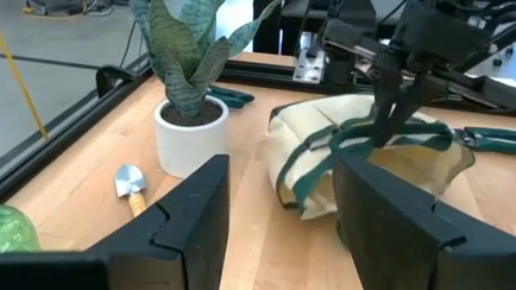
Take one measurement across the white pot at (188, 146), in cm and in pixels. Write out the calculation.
Physical size ≈ 8.9 cm
Opposite edges: (156, 139), (227, 135)
Size in pixels = √((227 - 156)² + (139 - 135)²) = 71 px
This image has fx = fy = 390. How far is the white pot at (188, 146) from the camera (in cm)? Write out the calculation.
Distance from the camera = focal length × physical size / size in pixels = 390 × 8.9 / 71 = 48.9 cm
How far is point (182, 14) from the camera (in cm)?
46.9
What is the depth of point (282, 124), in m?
0.45
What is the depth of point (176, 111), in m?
0.50
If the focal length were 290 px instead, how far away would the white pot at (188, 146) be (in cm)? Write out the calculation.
Distance from the camera = focal length × physical size / size in pixels = 290 × 8.9 / 71 = 36.4 cm
